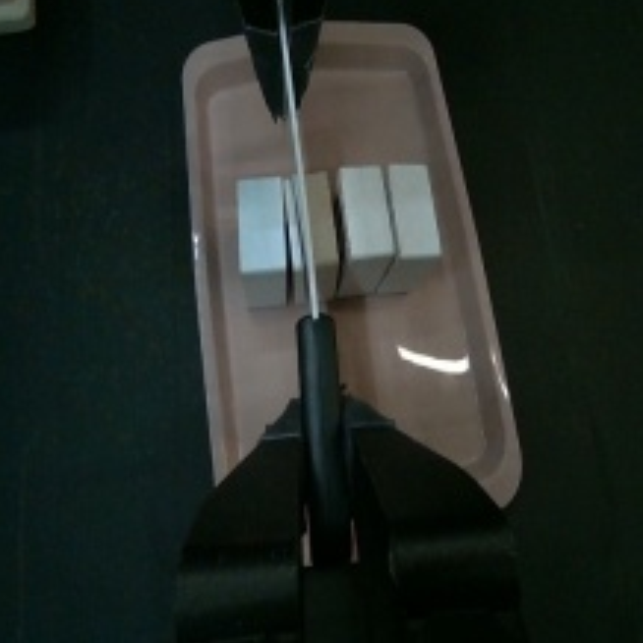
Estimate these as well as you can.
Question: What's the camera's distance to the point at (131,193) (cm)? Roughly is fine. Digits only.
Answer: 24

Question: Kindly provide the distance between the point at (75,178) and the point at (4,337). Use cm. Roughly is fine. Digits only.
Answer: 7

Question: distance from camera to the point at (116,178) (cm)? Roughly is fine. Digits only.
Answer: 25

